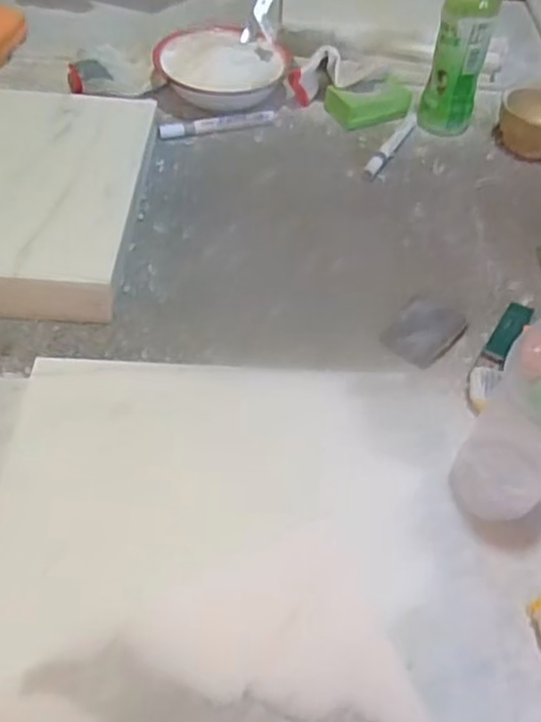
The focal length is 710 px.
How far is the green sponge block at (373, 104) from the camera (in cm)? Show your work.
Endpoints: (324, 105), (411, 97)
Physical size ≈ 10.9 cm
Size in the image = √((411 − 324)² + (105 − 97)²) = 87 px
Distance from the camera = focal length × physical size ÷ size in the image = 710 × 10.9 ÷ 87 = 89.0 cm
